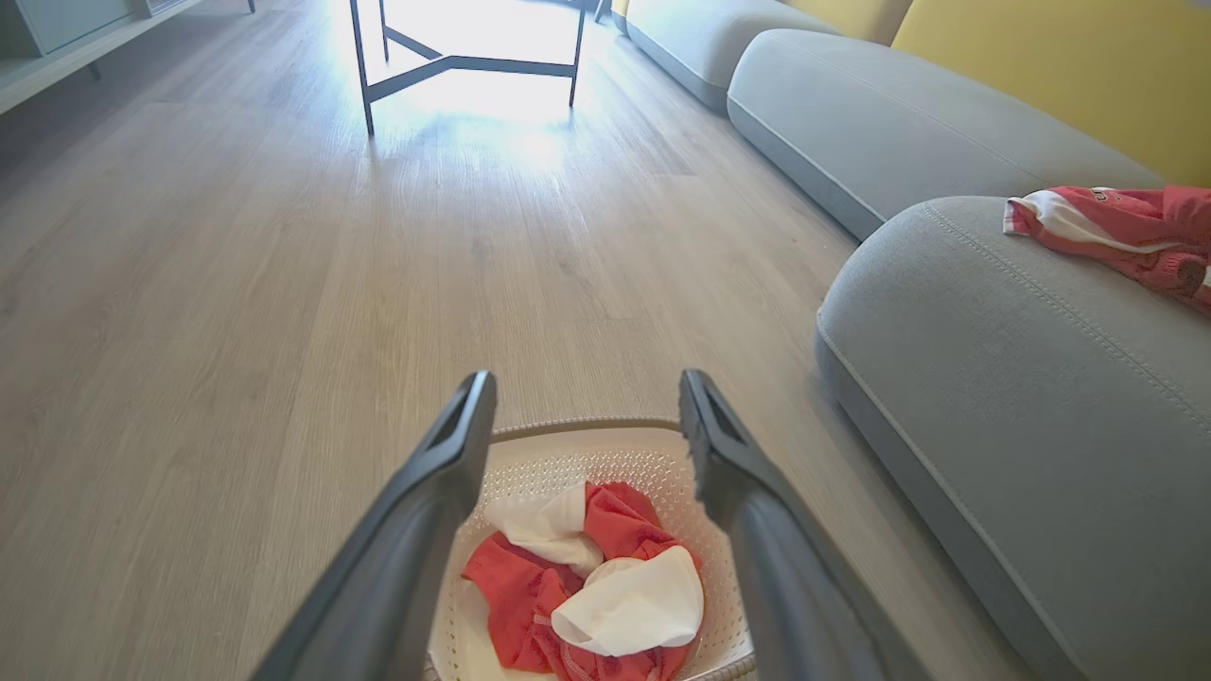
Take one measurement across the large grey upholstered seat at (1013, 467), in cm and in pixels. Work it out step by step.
True size ≈ 43.7 cm
Edge pixels: (1013, 236), (1013, 644)
Size in pixels = 644 - 236 = 408 px
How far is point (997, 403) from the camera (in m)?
0.464
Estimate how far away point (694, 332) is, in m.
0.829
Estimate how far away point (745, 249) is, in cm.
107.3
